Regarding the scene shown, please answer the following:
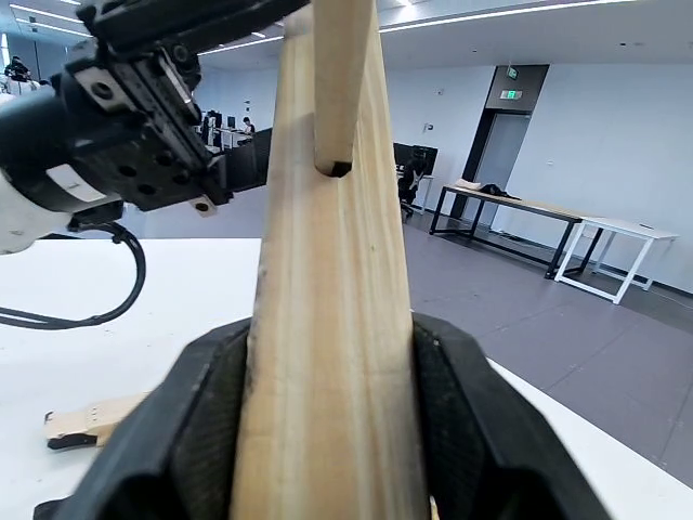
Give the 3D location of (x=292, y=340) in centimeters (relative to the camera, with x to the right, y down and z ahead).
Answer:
(-1.2, 1.3, 7.9)

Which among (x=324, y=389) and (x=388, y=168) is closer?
(x=324, y=389)

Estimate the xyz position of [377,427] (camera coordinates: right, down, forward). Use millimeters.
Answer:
(8, 31, 72)

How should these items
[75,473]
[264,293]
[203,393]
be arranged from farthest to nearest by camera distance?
[75,473] → [264,293] → [203,393]

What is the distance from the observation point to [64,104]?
14.1 cm

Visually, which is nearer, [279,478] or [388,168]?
[279,478]

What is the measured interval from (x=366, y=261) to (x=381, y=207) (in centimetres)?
2.0

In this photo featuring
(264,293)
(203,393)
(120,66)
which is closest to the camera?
(203,393)

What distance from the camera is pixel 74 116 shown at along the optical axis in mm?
142

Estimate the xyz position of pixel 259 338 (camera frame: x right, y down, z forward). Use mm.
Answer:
(-20, 12, 81)

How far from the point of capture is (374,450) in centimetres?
7.1

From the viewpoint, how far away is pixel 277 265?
89 mm

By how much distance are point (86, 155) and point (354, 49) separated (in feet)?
0.45

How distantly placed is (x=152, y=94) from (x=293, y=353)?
0.14 meters

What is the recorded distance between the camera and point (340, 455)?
0.230 feet

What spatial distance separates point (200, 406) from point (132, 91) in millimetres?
142

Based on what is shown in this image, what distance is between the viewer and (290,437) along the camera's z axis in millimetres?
71

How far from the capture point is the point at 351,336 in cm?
7.9

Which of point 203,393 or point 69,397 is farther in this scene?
point 69,397

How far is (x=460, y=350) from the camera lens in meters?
0.07

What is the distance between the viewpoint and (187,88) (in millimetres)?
160

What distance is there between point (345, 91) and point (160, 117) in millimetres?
113

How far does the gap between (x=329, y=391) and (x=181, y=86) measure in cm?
16.0
